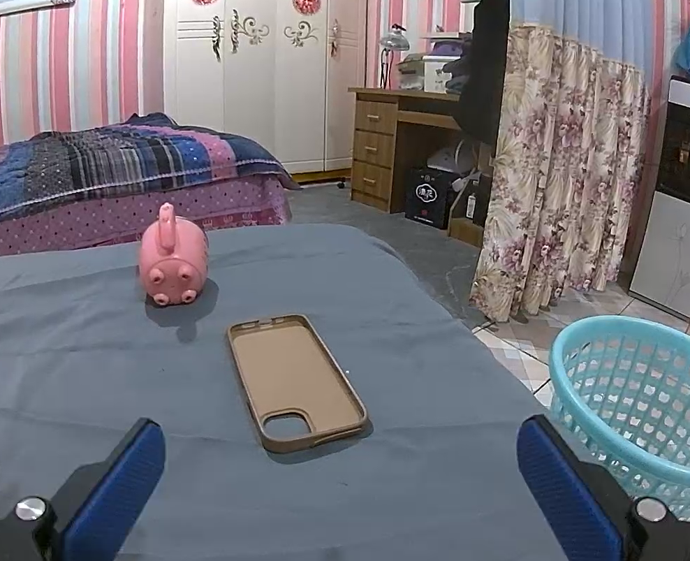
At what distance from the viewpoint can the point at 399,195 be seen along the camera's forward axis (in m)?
2.51

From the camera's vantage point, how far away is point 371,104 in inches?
95.99

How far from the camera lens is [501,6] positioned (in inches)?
56.06

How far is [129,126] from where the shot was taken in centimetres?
214.4

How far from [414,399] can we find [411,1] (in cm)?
312.3

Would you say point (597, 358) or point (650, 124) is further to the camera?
point (650, 124)

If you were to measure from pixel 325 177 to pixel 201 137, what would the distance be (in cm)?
188.9

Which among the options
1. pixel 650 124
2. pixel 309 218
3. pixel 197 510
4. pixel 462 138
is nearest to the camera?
pixel 197 510

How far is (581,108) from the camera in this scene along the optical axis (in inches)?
44.07

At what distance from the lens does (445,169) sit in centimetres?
232.9

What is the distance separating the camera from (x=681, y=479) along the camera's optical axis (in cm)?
20.7

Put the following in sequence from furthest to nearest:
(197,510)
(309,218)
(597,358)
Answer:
1. (309,218)
2. (597,358)
3. (197,510)

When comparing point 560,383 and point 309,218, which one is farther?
point 309,218

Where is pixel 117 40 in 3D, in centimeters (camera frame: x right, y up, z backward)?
(-161.5, 173.3, -242.1)

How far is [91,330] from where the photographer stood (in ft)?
1.19

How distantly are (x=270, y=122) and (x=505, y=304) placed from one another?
2.16m

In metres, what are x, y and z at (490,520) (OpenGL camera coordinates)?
(0.085, -0.138, -0.212)

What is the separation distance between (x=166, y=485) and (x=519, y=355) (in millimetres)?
1192

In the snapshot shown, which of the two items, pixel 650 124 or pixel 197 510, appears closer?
pixel 197 510

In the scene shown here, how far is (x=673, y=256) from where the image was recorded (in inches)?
57.65

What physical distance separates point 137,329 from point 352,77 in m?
3.14

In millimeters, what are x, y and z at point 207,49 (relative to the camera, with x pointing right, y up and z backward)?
(-862, 1461, -2341)

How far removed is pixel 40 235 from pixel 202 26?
1927mm
